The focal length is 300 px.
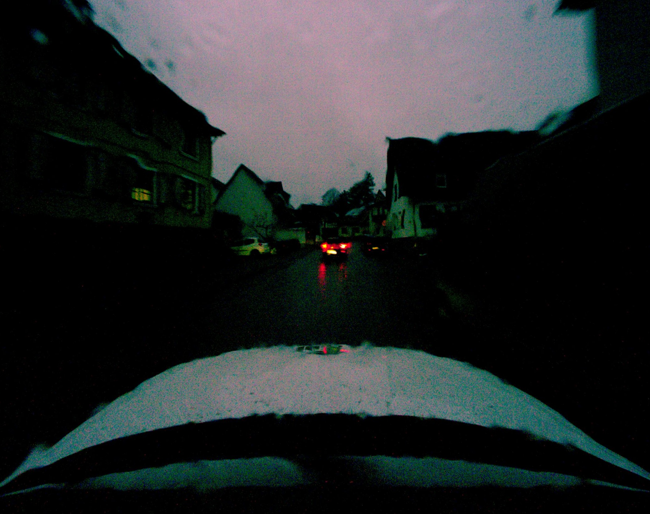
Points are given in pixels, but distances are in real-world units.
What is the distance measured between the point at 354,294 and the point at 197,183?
11637 mm

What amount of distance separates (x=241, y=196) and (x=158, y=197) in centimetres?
2180

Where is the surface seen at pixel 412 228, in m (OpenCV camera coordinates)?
(6.82, -2.21, 23.18)

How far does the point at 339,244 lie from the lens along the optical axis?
18.9 m

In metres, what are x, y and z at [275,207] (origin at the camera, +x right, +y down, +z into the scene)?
(-5.66, -5.57, 33.59)

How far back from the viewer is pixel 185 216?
14.4 m

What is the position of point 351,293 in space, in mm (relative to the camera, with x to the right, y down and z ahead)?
(700, 951, 8019)

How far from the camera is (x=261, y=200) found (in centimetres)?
3359

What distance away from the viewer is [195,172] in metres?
15.1

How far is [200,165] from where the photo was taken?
1555 centimetres

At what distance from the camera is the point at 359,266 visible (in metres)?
15.0

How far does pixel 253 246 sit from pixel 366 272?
10787mm

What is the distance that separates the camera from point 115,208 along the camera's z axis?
10378mm

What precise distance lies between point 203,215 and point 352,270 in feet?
28.7

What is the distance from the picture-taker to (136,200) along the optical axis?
37.2ft

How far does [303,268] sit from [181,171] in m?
7.57

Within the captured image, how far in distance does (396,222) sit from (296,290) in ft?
74.6

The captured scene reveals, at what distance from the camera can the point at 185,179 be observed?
14.4 meters
